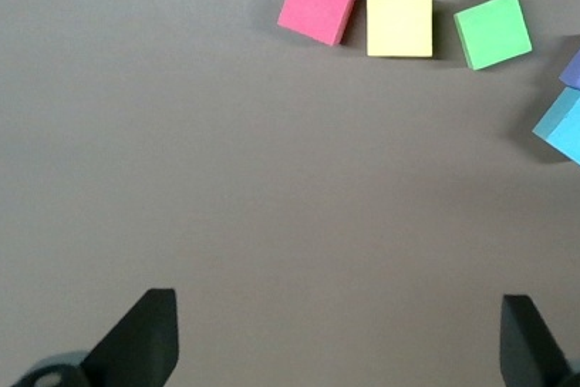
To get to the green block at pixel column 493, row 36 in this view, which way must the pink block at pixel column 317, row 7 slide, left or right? Right
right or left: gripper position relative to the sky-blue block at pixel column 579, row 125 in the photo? Left
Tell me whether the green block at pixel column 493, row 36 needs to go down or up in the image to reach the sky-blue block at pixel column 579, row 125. Down
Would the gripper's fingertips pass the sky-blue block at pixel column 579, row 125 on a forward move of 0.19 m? No
